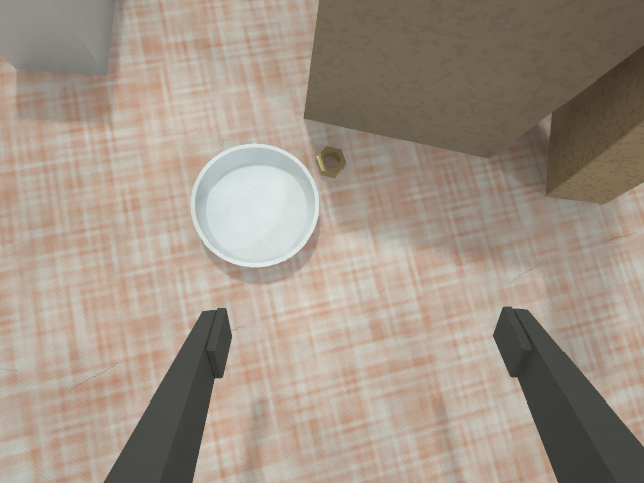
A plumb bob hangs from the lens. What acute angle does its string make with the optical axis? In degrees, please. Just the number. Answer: 12
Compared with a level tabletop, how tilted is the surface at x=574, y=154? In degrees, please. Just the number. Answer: 77
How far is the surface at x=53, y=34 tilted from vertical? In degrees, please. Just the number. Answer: 0
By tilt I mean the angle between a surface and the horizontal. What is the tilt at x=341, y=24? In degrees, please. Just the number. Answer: 90
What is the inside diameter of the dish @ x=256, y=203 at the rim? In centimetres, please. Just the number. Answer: 5
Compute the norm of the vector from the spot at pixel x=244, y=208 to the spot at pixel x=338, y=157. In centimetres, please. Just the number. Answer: 5
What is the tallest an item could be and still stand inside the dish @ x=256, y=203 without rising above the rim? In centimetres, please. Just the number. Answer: 1
